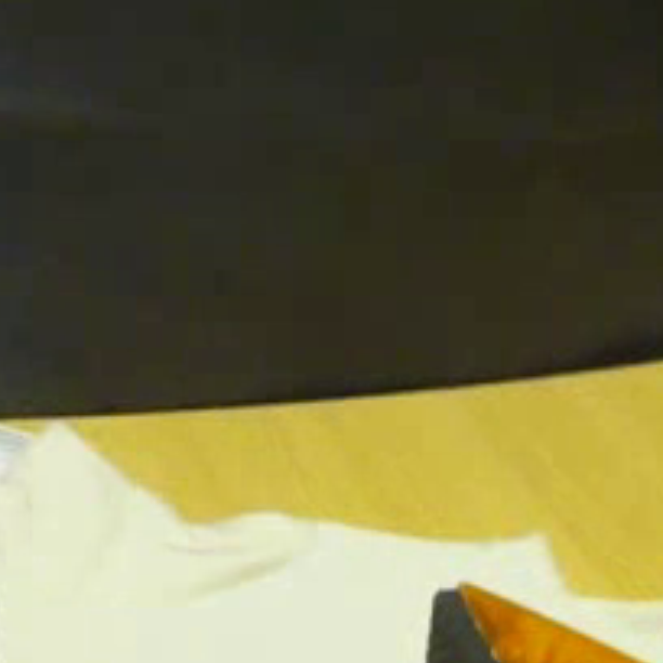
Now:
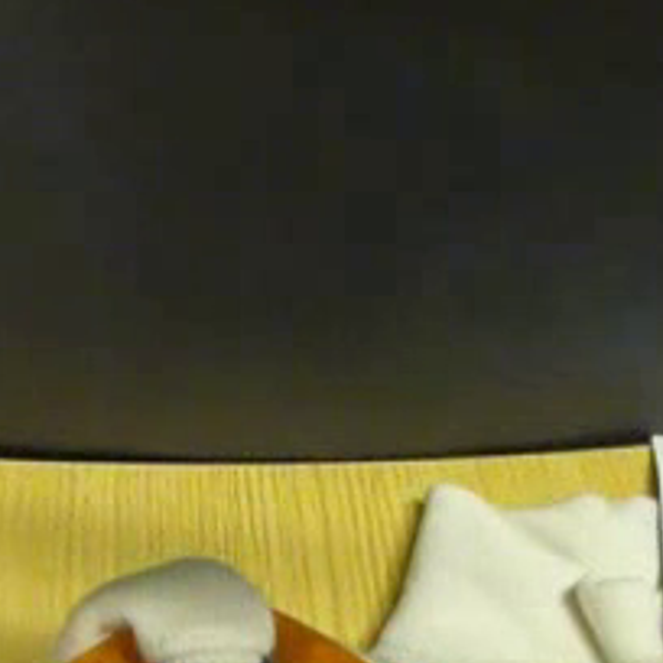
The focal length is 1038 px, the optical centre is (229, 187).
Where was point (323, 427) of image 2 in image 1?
out of view
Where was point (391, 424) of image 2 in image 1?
out of view
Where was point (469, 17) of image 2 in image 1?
out of view
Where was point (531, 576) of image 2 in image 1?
out of view
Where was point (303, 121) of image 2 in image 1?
out of view
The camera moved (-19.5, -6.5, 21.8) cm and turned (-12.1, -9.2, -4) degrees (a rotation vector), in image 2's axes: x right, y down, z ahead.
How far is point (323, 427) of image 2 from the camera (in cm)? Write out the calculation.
Match in image 1: out of view, so can't triangulate
Estimated depth ~ 26.4 cm
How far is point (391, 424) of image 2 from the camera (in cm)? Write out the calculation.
Match in image 1: out of view, so can't triangulate
Estimated depth ~ 26.4 cm
